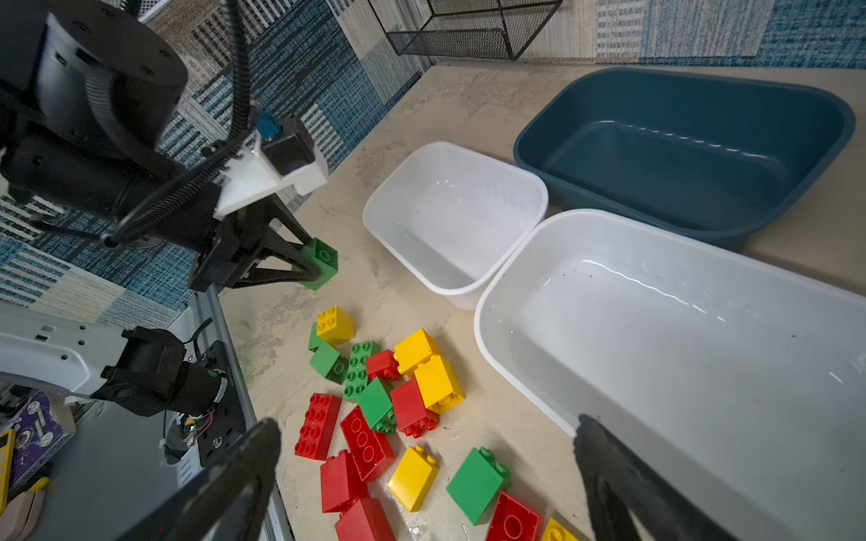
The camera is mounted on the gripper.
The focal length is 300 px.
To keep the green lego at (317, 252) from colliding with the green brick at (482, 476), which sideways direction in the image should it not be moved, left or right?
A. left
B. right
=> B
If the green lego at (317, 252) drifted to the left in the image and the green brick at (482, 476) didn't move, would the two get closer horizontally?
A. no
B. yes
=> A
